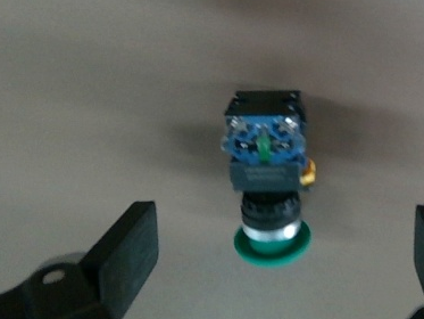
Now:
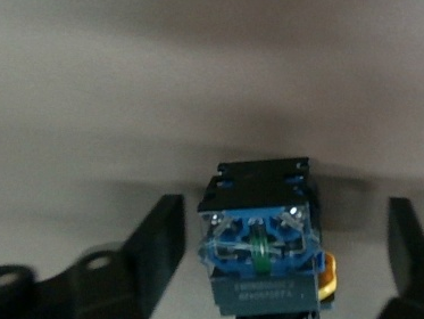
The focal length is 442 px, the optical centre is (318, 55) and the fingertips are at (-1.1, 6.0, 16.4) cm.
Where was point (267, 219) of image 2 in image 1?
[270, 124]
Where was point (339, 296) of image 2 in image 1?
[316, 192]
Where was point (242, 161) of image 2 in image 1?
[252, 90]
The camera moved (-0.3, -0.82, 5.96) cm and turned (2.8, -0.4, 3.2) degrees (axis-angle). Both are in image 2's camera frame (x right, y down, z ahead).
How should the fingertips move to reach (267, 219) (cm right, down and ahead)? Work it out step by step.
Match in image 1: (270, 124)
Lens distortion: small
Without the rotation = (270, 124) rotated by (-2.8, 0.4, -3.2) degrees = (277, 149)
Shift in y = 149 − 219 = -70 px
Pixels from centre = 149 − 55 = 94 px
Depth = (focal length × move down − pixels from centre × move ahead) ÷ shift = (442 × (-0.82) − 94 × 5.96) ÷ (-70) = (-362.44 − 560.24) ÷ (-70) = -922.68 ÷ (-70) = 13.2 cm
Right of the camera = (x − centre x) × depth ÷ focal length = (267 − 318) × 13.2 ÷ 442 = -1.5 cm
Down from the camera = (y − centre y) × depth ÷ focal length = (219 − 55) × 13.2 ÷ 442 = 4.9 cm
From the fingertips = (right, down, depth) − fingertips = (-1.5, 4.9, 13.2) − (-1.1, 6.0, 16.4) = (-0.4, -1.1, -3.2) cm
Between the fingers? maybe
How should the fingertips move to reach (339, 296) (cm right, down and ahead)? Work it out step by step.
Match in image 1: (316, 192)
Lens distortion: small
Without the rotation = (316, 192) rotated by (-2.8, 0.4, -3.2) degrees = (327, 216)
Shift in y = 216 − 296 = -80 px
Pixels from centre = 216 − 55 = 161 px
Depth = (focal length × move down − pixels from centre × move ahead) ÷ shift = (442 × (-0.82) − 161 × 5.96) ÷ (-80) = (-362.44 − 959.56) ÷ (-80) = -1322 ÷ (-80) = 16.5 cm
Right of the camera = (x − centre x) × depth ÷ focal length = (339 − 318) × 16.5 ÷ 442 = 0.8 cm
Down from the camera = (y − centre y) × depth ÷ focal length = (296 − 55) × 16.5 ÷ 442 = 9.0 cm
From the fingertips = (right, down, depth) − fingertips = (0.8, 9.0, 16.5) − (-1.1, 6.0, 16.4) = (1.9, 3.0, 0.1) cm
Between the fingers? no
